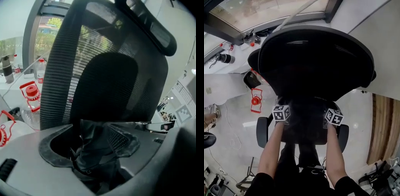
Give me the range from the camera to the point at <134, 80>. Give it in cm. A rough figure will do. approx. 13 cm
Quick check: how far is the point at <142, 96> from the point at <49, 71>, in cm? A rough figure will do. approx. 25 cm
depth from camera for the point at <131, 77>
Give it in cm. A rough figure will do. approx. 13 cm
